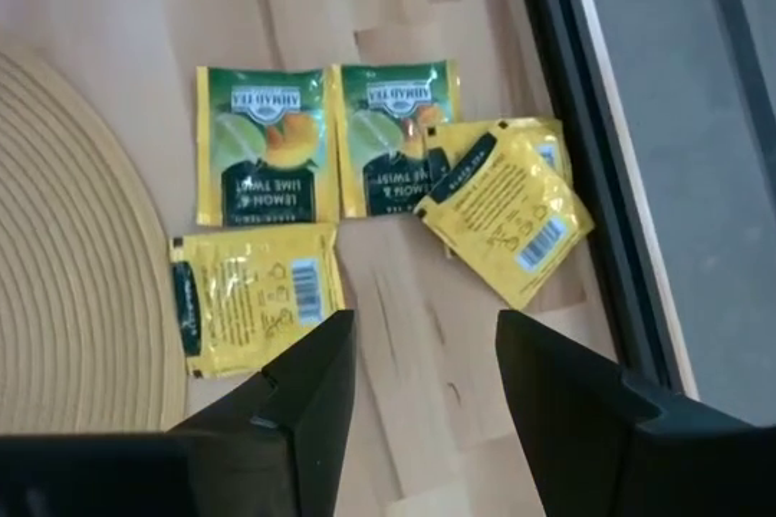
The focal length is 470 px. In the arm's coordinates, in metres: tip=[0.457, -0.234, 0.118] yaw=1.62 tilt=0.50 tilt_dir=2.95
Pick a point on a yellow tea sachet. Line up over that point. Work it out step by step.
Yellow tea sachet: pixel (265, 131)
Where the gripper would land: (382, 323)
Error right in the picture ≈ -0.056 m
Error up in the picture ≈ 0.089 m
Picture right, in the arm's axes = (cos(yaw), sin(yaw)) = (cos(1.62), sin(1.62)) = (-0.049, 0.999)
Picture up, in the arm's axes = (-sin(yaw), cos(yaw)) = (-0.999, -0.049)
Move = error right × picture right + error up × picture up = -0.056 × (-0.049, 0.999) + 0.089 × (-0.999, -0.049) = (-0.086, -0.060) m
Target = tip + move = (0.457, -0.234) + (-0.086, -0.060) = (0.371, -0.294) m
Length of the move = √((-0.086)² + (-0.060)²) = 0.105 m
Lined up already (within 0.02 m)? 0.105 ≥ 0.02, so no
